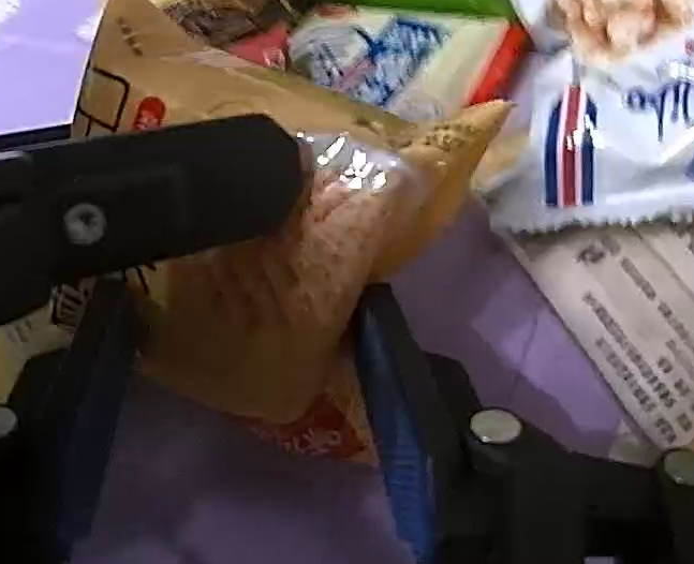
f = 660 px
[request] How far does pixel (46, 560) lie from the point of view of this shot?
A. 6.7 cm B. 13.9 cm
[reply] A
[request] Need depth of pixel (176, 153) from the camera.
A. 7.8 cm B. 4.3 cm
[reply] A
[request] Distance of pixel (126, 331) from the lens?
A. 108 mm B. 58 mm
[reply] A
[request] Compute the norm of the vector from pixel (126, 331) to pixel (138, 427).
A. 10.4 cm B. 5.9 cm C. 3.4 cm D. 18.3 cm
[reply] B
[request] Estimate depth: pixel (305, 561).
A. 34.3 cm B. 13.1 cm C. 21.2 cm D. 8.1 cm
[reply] B
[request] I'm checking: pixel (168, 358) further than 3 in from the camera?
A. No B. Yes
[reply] B
